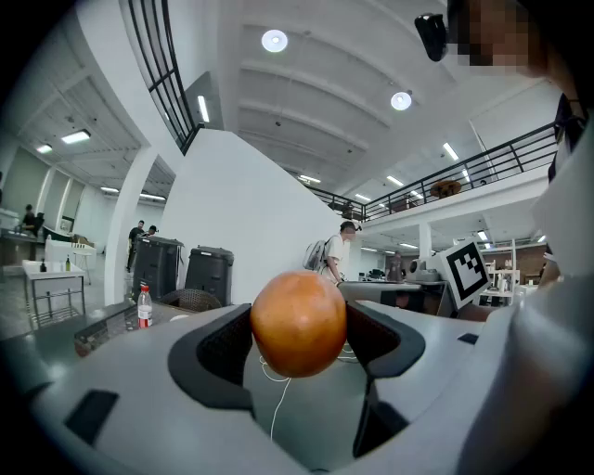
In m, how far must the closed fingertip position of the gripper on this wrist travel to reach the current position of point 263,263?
2.526

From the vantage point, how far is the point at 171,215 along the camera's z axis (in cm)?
207.7

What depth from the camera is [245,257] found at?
2.426 meters

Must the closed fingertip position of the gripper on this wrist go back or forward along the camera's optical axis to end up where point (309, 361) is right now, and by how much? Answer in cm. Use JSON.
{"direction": "back", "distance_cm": 2.2}

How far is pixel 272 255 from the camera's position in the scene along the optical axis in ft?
8.474

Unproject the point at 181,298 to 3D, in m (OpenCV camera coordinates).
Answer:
(-1.013, 0.528, 0.954)

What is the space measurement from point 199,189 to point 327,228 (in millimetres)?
2733

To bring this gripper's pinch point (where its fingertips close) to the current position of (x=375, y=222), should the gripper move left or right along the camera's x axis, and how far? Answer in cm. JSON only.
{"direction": "right", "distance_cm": 278.1}

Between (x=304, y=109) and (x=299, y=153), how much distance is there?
2.187m

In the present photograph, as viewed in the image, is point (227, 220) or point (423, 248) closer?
point (227, 220)

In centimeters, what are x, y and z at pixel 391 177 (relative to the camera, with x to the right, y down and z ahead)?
(473.0, -306.0, 607.6)

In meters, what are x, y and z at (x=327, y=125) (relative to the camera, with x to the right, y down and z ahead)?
(1.137, -4.422, 4.618)

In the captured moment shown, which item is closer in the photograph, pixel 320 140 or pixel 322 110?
pixel 322 110

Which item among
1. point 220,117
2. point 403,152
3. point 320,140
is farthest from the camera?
point 320,140

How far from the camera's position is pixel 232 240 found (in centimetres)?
239.0

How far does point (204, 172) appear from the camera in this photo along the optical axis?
2.338 meters

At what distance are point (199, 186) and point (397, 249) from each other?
9.068 meters

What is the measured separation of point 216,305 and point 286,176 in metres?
2.657

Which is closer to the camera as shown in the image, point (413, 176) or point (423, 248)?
point (423, 248)

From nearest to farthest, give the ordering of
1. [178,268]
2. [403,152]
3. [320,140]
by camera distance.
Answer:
[178,268] < [403,152] < [320,140]

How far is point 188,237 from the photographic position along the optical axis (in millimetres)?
2149

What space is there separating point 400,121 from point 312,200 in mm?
4829

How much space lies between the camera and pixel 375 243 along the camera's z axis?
265.25 inches

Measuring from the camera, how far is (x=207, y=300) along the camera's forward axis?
1.055m

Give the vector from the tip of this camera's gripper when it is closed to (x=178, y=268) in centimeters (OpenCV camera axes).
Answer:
(-179.2, 41.1, 158.8)

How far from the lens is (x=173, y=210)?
2095mm

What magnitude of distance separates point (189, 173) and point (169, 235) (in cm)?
127.9
